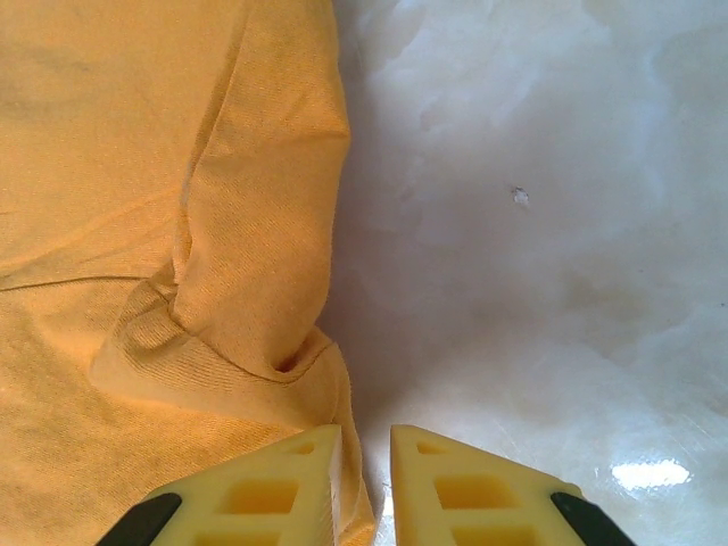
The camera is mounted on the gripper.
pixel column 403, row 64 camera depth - 13.9 cm
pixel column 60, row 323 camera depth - 15.8 cm
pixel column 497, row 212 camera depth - 13.2 cm
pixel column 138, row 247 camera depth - 15.3 cm
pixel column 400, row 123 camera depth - 13.9 cm
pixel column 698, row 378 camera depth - 11.8 cm
